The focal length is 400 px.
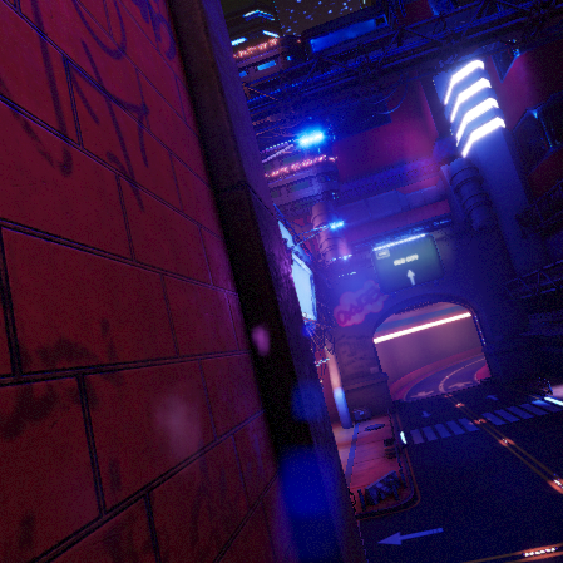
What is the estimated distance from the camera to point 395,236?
49.9 m

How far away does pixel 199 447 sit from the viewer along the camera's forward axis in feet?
7.00

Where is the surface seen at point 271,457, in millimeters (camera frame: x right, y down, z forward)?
(-69, 1395, 3170)

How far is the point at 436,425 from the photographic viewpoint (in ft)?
112

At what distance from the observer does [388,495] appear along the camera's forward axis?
21748 millimetres

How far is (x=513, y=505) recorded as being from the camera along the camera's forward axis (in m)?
17.2

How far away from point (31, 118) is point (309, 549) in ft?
11.0

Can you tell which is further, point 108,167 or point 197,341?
point 197,341

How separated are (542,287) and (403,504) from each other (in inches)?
951

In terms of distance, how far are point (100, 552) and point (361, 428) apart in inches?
1674

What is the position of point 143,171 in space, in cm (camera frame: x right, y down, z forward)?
(-81, -65, 245)

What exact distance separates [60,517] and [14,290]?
2.30 ft

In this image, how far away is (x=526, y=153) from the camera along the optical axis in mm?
41414

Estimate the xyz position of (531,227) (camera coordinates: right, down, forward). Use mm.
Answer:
(25773, -5529, 39702)

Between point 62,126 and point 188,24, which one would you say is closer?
point 62,126

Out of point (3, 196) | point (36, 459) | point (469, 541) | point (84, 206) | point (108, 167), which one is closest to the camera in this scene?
point (36, 459)

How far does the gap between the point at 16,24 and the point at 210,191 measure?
198 centimetres

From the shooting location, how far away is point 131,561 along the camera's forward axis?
4.71ft

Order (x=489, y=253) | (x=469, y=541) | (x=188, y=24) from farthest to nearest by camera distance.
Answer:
(x=489, y=253), (x=469, y=541), (x=188, y=24)

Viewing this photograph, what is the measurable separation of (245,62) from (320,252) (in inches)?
1513

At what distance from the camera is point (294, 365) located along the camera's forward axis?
343 cm

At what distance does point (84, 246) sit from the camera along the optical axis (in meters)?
1.71

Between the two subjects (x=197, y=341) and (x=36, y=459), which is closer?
(x=36, y=459)
